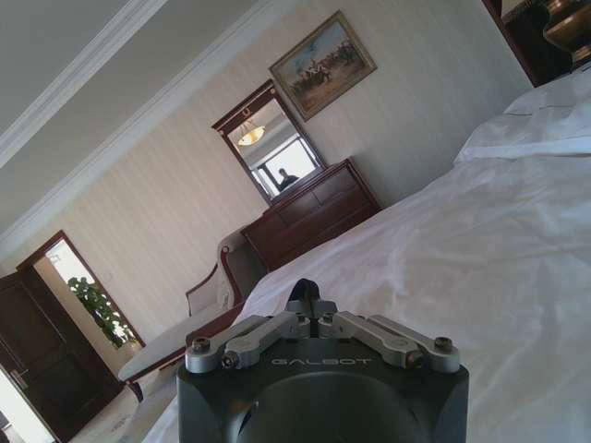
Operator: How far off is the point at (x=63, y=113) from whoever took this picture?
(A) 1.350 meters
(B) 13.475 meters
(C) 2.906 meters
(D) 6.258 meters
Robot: (C) 2.906 meters
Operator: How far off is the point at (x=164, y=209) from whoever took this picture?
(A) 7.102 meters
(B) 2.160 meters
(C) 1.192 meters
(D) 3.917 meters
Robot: (D) 3.917 meters
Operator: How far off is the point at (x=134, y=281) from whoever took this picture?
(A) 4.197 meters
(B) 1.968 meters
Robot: (A) 4.197 meters
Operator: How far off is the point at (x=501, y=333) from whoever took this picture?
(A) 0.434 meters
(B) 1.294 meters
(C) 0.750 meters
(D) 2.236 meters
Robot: (A) 0.434 meters
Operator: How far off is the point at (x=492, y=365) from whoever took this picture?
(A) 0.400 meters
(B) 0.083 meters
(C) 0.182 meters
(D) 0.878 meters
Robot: (A) 0.400 meters
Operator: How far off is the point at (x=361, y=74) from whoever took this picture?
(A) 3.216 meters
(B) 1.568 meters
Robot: (A) 3.216 meters
